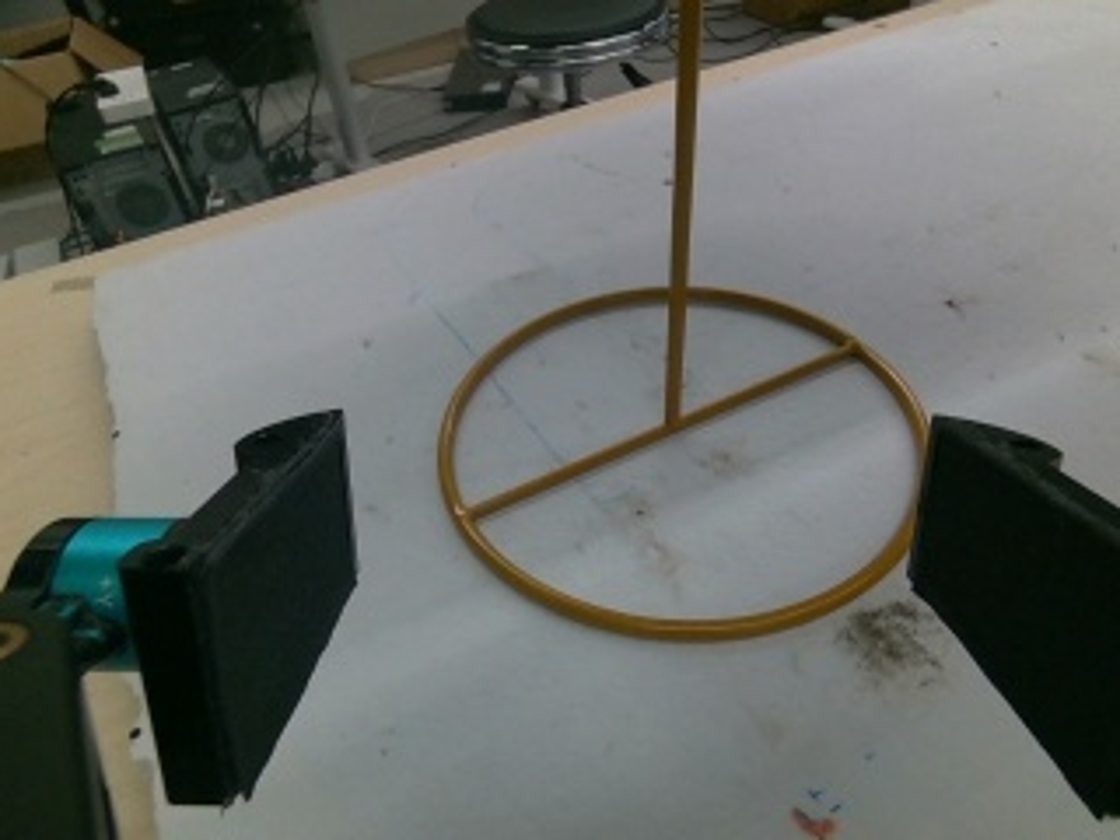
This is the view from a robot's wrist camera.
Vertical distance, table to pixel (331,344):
0.0 centimeters
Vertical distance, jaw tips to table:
9.9 centimeters
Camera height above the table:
18.3 centimeters
